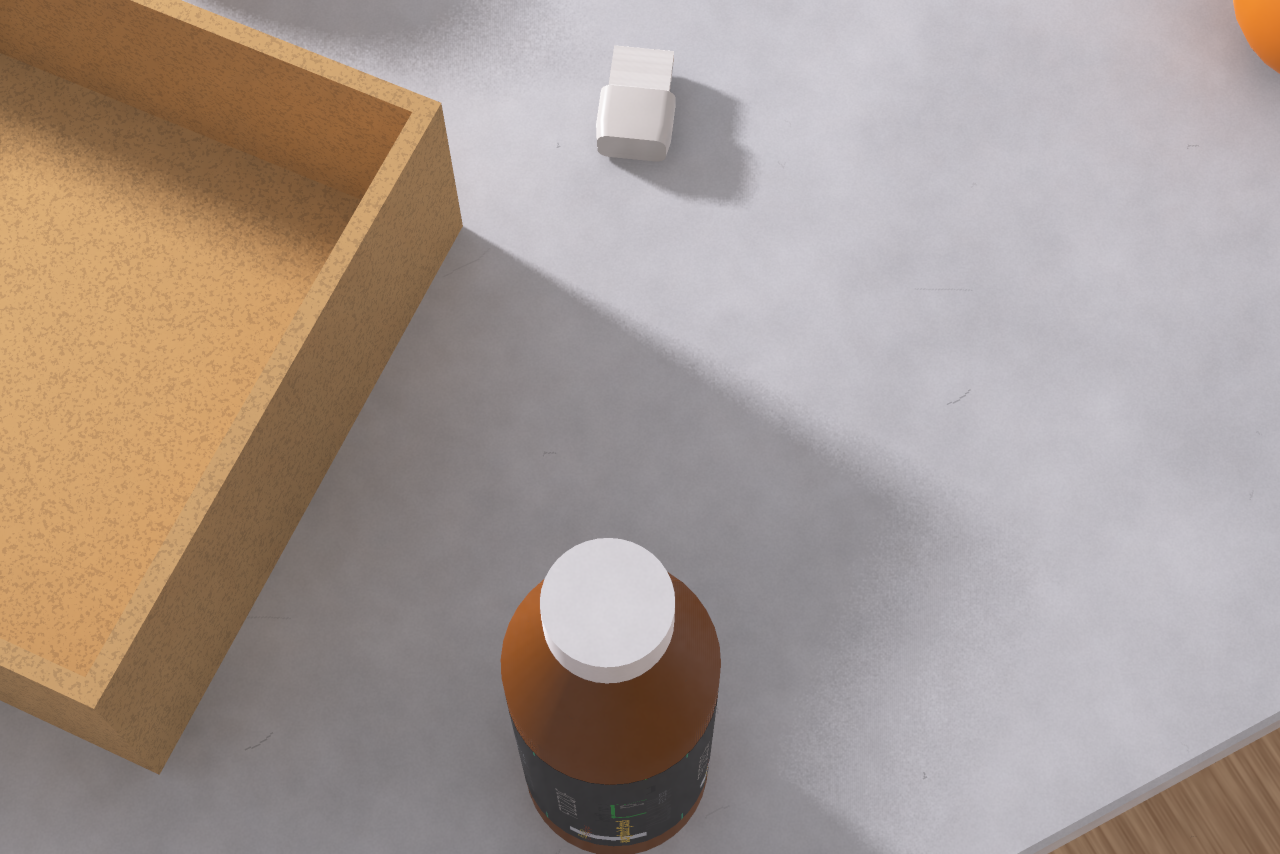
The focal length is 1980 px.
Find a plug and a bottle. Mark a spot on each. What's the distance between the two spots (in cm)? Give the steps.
Plug: pixel (637, 105), depth: about 65.2 cm
Bottle: pixel (612, 697), depth: about 45.4 cm
Gap in the image plane: about 16.8 cm
Depth gap = 65.2 - 45.4 = 19.8 cm
Total distance = sqrt(gap in the image plane^2 + depth gap^2) = sqrt(16.8^2 + 19.8^2) = 26.0 cm
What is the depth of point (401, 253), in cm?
60.2
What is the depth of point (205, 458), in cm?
61.6
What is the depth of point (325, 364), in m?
0.576
